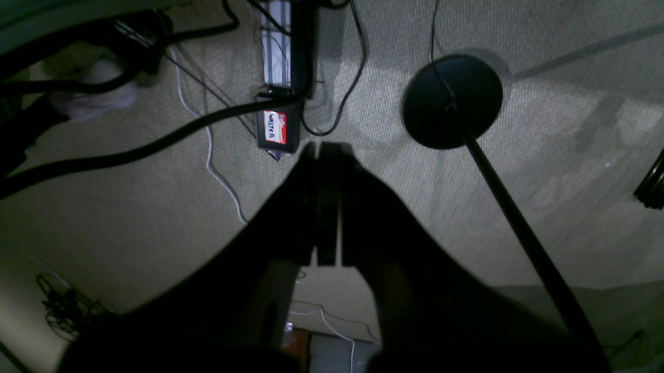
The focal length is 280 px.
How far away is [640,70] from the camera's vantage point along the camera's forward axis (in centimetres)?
53.8

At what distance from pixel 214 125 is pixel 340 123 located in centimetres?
31.8

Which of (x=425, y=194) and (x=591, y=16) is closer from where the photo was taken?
(x=591, y=16)

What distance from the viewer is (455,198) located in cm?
75.8

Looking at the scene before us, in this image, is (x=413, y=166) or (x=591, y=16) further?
(x=413, y=166)

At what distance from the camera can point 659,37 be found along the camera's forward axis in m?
0.50

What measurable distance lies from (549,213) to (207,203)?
97.0 centimetres

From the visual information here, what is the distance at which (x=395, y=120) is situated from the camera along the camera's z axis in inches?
25.53

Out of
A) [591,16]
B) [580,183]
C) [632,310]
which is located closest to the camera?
[591,16]

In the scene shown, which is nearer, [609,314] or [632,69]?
[632,69]

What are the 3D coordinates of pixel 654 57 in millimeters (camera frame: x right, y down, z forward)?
(610, -245, 524)

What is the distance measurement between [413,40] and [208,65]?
43.8 cm

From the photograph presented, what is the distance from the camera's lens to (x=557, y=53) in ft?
1.77

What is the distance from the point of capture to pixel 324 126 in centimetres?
67.7

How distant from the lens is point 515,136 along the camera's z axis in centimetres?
63.9

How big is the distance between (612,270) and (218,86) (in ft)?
4.03

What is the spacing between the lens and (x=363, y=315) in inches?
44.09

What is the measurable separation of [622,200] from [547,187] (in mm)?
198

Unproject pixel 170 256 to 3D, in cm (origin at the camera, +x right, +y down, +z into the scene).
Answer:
(-60.2, 25.7, 105.1)

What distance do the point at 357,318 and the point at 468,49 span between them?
1.00 metres

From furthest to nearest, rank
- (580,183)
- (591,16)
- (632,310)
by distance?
(632,310)
(580,183)
(591,16)

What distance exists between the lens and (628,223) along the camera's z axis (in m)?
0.74

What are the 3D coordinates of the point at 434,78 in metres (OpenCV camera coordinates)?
(0.204, -0.218, 0.569)
